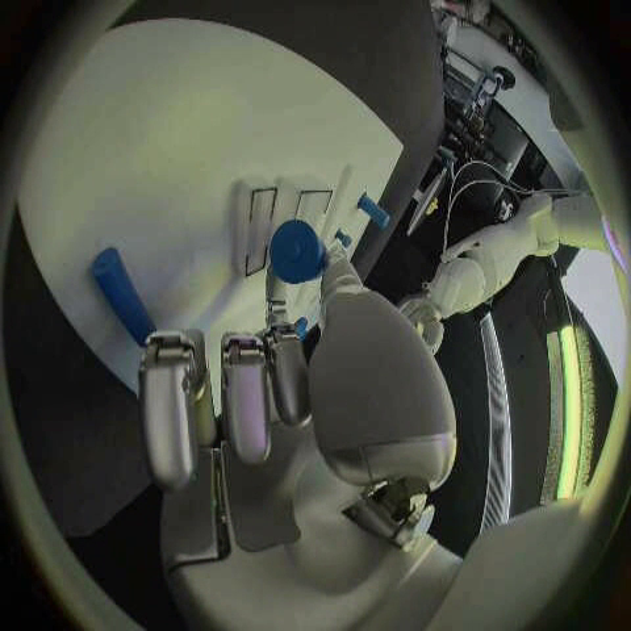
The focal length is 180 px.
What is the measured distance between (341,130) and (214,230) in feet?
0.379

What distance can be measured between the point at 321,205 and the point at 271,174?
0.047 meters

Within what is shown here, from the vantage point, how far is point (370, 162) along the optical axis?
0.175 metres

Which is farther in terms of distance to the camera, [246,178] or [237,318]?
[237,318]

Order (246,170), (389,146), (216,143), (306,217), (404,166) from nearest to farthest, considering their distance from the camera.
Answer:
(216,143), (246,170), (306,217), (389,146), (404,166)

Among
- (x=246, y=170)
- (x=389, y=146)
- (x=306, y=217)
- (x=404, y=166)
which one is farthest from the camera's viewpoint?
(x=404, y=166)

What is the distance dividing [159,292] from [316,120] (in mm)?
133

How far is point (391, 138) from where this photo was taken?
17.5cm

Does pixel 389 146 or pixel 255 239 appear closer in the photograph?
pixel 255 239

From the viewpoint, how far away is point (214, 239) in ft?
0.318

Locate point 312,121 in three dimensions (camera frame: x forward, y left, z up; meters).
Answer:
(0.092, 0.000, 0.103)

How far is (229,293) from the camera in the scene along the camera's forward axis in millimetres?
136

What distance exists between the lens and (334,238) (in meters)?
0.220

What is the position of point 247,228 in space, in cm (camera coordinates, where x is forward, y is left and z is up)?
(9.9, 3.9, 4.2)

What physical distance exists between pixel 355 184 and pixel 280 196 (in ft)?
0.408

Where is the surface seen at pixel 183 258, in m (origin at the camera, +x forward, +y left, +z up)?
(0.085, 0.074, 0.026)

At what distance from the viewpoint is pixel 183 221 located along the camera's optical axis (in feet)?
0.241

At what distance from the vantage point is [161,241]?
0.225ft

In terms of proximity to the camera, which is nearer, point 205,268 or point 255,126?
point 255,126

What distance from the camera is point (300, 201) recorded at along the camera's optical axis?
0.368 ft

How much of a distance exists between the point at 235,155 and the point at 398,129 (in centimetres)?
23.2

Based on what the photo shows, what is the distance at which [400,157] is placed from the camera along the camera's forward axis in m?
0.235

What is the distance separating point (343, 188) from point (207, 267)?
14.6 cm
